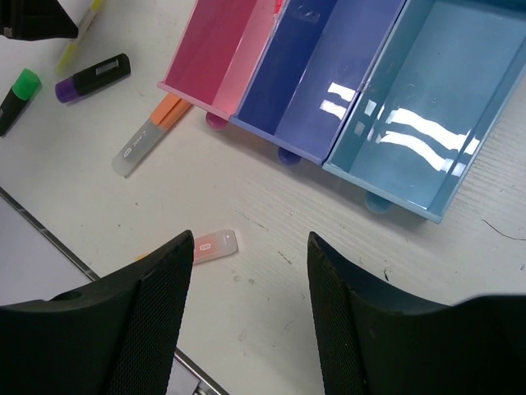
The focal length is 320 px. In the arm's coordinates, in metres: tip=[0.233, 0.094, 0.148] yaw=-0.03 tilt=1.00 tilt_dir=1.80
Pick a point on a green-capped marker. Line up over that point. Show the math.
Green-capped marker: at (28, 84)
Spot straight below the gripper: (316, 231)
Gap right in the picture ≈ -0.375 m
Gap up in the picture ≈ 0.185 m
Picture right, in the arm's axes = (cos(yaw), sin(yaw)) = (cos(-0.03), sin(-0.03)) = (1.000, -0.030)
Picture up, in the arm's axes = (-sin(yaw), cos(yaw)) = (0.030, 1.000)
Move = gap right × picture right + gap up × picture up = -0.375 × (1.000, -0.030) + 0.185 × (0.030, 1.000) = (-0.369, 0.196) m
New position = tip + move = (0.233, 0.094) + (-0.369, 0.196) = (-0.136, 0.290) m
Distance to move = √((-0.369)² + 0.196²) = 0.418 m
Lined up before moving (within 0.02 m)? 0.418 ≥ 0.02, so no
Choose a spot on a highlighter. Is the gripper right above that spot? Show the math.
Highlighter: at (173, 107)
Spot straight below the gripper: (316, 231)
Gap right in the picture ≈ -0.140 m
Gap up in the picture ≈ 0.121 m
Picture right, in the arm's axes = (cos(yaw), sin(yaw)) = (cos(-0.03), sin(-0.03)) = (1.000, -0.030)
Picture up, in the arm's axes = (-sin(yaw), cos(yaw)) = (0.030, 1.000)
Move = gap right × picture right + gap up × picture up = -0.140 × (1.000, -0.030) + 0.121 × (0.030, 1.000) = (-0.136, 0.125) m
New position = tip + move = (0.233, 0.094) + (-0.136, 0.125) = (0.097, 0.219) m
Distance to move = √((-0.136)² + 0.125²) = 0.185 m
Lined up (within 0.02 m)? 0.185 ≥ 0.02, so no
